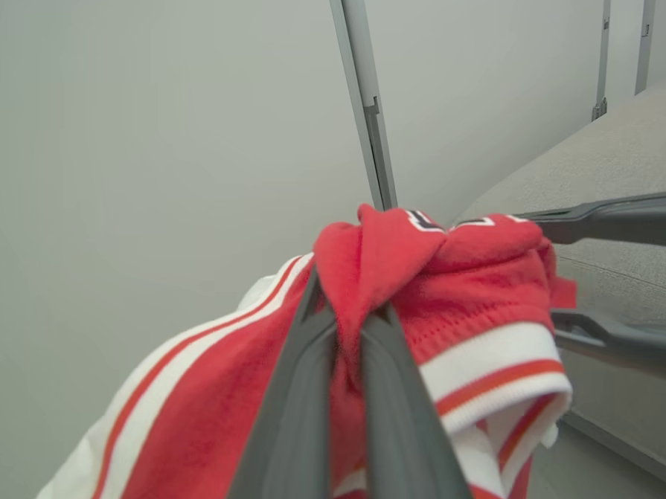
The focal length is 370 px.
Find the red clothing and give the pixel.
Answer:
[476,285]

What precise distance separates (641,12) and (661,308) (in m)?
1.397

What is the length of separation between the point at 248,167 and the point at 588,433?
63.8 cm

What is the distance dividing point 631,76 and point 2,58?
1.776 meters

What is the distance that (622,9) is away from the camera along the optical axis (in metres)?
1.160

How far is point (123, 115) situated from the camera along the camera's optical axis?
48.5 cm

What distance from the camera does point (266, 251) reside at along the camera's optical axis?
26.15 inches

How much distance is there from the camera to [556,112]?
1.170 meters

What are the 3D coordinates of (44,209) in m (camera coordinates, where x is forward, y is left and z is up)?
(0.462, 0.355, 0.050)

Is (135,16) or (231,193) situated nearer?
(135,16)

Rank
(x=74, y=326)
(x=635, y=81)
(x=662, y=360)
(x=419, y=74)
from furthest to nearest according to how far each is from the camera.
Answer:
(x=635, y=81)
(x=419, y=74)
(x=74, y=326)
(x=662, y=360)

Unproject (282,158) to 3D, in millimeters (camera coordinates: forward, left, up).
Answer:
(636, 86, 159)

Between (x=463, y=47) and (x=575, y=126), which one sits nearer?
(x=463, y=47)

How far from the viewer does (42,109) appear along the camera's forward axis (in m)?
0.434

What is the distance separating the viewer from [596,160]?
537 millimetres

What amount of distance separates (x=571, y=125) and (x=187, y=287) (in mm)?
1387

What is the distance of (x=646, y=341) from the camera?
0.329ft

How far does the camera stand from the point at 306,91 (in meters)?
0.630
